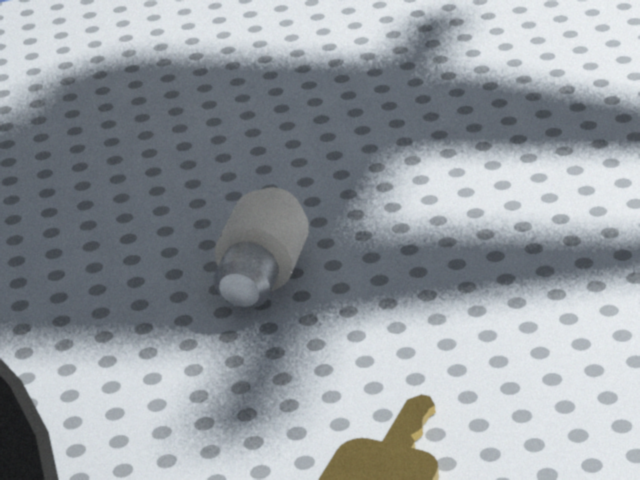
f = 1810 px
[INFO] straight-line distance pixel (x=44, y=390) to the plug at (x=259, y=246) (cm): 7.1
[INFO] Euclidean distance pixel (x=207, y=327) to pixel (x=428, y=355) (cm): 6.4
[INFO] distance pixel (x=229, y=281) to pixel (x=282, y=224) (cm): 2.4
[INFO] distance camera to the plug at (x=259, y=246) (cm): 50.2
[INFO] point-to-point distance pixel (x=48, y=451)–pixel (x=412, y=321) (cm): 13.0
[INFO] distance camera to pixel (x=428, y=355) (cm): 48.5
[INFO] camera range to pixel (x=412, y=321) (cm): 49.7
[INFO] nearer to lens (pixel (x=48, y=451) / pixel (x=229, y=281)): pixel (x=48, y=451)
